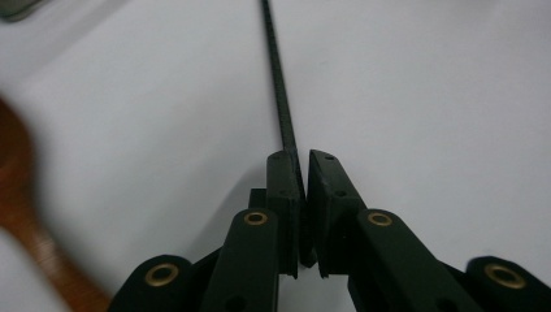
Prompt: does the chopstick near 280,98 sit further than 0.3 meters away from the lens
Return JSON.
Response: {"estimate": false}

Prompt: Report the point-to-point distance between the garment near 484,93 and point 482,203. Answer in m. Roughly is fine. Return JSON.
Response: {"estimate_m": null}

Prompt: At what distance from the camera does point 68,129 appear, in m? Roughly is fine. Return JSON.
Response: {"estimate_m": 0.12}

